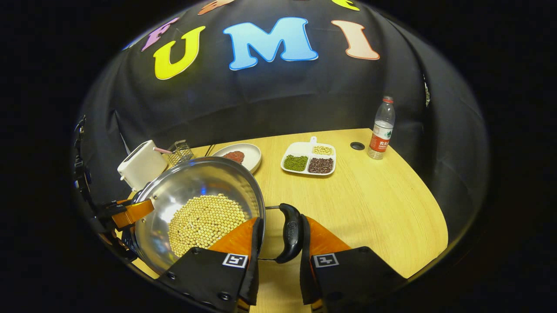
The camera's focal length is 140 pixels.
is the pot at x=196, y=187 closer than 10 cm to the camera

nope

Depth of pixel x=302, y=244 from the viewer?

approx. 9.3 cm

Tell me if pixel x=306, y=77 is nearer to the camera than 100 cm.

yep

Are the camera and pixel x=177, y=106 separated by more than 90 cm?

nope

